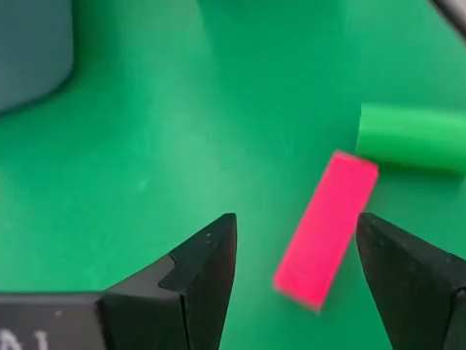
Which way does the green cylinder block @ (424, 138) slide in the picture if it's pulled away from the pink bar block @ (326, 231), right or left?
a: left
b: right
b: right
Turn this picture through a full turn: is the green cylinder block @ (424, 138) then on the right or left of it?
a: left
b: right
b: right
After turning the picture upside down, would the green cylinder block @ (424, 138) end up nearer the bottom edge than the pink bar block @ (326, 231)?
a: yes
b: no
a: yes
